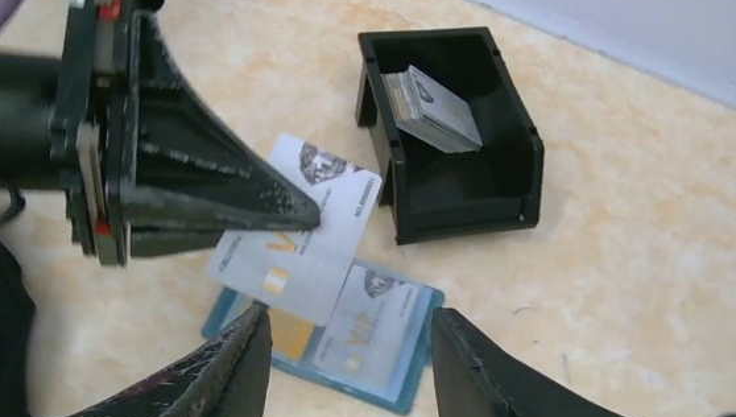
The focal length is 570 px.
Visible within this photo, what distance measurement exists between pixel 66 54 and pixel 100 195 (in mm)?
55

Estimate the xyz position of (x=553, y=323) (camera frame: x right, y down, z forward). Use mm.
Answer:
(147, 92, 448)

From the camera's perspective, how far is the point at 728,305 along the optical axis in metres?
0.476

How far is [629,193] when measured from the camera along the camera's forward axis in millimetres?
533

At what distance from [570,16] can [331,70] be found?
0.289 meters

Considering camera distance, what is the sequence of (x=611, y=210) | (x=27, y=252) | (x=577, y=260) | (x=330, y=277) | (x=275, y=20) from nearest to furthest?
(x=330, y=277), (x=27, y=252), (x=577, y=260), (x=611, y=210), (x=275, y=20)

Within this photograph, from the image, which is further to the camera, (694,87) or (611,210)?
(694,87)

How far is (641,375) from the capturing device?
432mm

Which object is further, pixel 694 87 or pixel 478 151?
pixel 694 87

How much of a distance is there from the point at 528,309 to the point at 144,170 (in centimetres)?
32.7

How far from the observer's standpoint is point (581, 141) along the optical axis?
0.563 metres

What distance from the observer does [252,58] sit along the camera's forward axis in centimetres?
57.3

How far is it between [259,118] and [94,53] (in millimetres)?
308

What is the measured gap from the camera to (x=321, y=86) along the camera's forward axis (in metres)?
0.563

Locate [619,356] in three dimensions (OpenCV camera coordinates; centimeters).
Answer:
(19.6, 11.6, 43.8)

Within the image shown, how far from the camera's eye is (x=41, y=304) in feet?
1.342

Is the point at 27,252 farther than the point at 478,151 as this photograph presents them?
No

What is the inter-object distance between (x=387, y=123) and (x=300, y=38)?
8.22 inches

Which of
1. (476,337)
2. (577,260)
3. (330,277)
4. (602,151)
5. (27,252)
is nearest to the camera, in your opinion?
(476,337)

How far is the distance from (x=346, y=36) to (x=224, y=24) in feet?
0.411

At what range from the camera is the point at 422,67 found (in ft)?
1.708

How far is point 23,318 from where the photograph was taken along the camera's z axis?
1.219ft

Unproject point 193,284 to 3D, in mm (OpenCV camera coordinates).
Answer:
(-133, 58, 432)
